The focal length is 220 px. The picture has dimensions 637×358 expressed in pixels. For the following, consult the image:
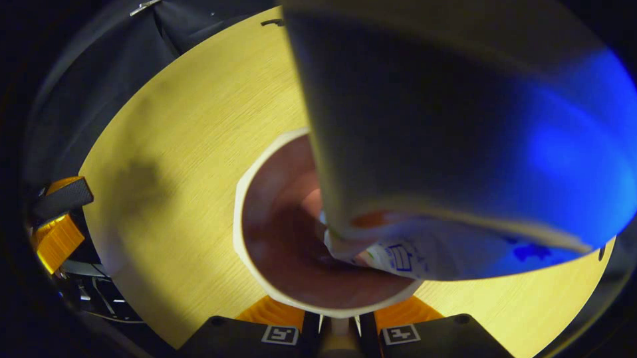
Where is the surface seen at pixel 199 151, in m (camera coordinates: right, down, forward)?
(-0.141, -0.037, 0.223)

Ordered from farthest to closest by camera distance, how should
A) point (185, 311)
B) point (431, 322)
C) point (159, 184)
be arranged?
1. point (159, 184)
2. point (185, 311)
3. point (431, 322)

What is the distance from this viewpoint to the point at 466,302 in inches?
6.01

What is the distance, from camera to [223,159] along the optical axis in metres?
0.213

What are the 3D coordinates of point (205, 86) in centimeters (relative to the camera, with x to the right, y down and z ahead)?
(-17.6, -16.0, 26.6)

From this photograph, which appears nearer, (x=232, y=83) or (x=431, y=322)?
(x=431, y=322)

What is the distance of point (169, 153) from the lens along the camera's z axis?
0.230 m

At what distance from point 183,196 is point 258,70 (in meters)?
0.215

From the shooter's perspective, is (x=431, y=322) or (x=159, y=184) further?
(x=159, y=184)

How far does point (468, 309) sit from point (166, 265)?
1.126 feet

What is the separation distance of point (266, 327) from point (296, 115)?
212mm

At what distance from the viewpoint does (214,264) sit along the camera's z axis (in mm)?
176

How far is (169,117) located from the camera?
25.5 cm

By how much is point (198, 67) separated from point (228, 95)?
0.497 ft

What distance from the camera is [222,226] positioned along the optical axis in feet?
0.619

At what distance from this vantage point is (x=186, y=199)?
0.204 meters

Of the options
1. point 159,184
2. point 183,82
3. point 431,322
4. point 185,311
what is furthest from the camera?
point 183,82

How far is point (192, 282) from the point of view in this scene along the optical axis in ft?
0.562

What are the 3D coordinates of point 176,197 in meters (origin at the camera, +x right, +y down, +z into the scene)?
(-0.164, 0.024, 0.206)

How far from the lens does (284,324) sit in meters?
0.074

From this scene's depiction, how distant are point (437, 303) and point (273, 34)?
0.515m

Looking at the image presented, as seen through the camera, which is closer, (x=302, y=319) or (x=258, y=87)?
(x=302, y=319)

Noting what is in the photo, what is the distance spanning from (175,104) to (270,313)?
1.119ft
